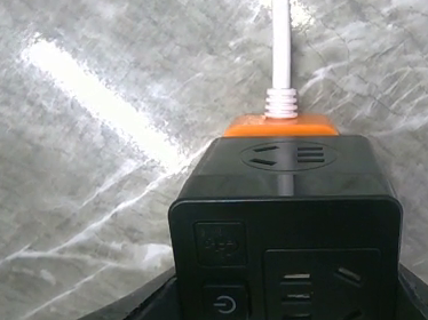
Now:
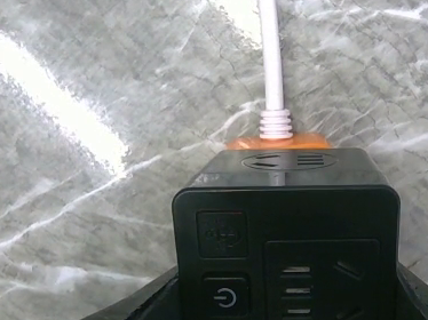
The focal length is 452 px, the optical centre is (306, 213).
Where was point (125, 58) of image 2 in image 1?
[199, 34]
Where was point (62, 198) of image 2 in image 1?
[145, 177]
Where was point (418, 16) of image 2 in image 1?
out of view
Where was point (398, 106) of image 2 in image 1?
out of view
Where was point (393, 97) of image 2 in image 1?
out of view
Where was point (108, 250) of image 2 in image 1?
hidden
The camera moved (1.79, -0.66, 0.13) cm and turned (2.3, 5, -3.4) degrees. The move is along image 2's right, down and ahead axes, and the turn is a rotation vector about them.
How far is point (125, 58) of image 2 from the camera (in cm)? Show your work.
In image 1: (199, 34)
Lens distortion: small
Corrected for the turn = (199, 34) rotated by (-2.3, -5, 3.4) degrees = (169, 44)
Disparity in x = 169 - 125 = 44 px
Pixels from centre = 169 - 306 = -137 px
Depth = (focal length * move right - pixels from centre * move ahead) / disparity = (452 * 1.79 - (-137) * 0.13) / 44 = (809.08 - (-17.81)) / 44 = 826.89 / 44 = 18.8 cm
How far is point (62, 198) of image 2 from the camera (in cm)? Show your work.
In image 1: (145, 177)
Lens distortion: small
Corrected for the turn = (145, 177) rotated by (-2.3, -5, 3.4) degrees = (102, 183)
Disparity in x = 102 - 62 = 40 px
Pixels from centre = 102 - 306 = -204 px
Depth = (focal length * move right - pixels from centre * move ahead) / disparity = (452 * 1.79 - (-204) * 0.13) / 40 = (809.08 - (-26.52)) / 40 = 835.6 / 40 = 20.9 cm
